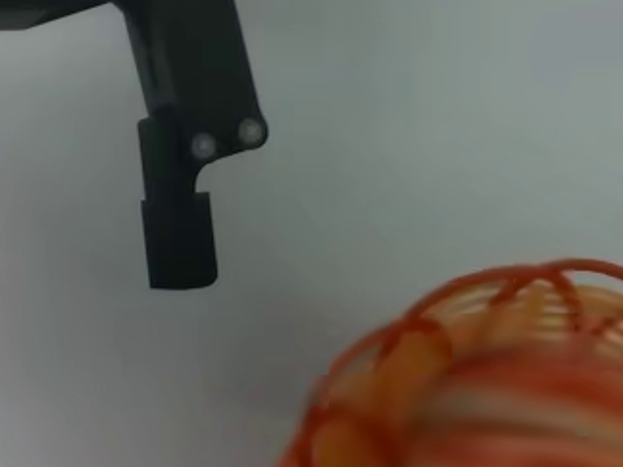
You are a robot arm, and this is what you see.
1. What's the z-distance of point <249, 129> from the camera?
0.207 m
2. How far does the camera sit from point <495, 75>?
0.372 m
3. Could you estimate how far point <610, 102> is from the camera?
0.372 m
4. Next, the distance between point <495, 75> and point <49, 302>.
0.157 m
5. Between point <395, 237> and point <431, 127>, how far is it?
0.042 m
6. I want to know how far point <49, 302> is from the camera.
0.317 m
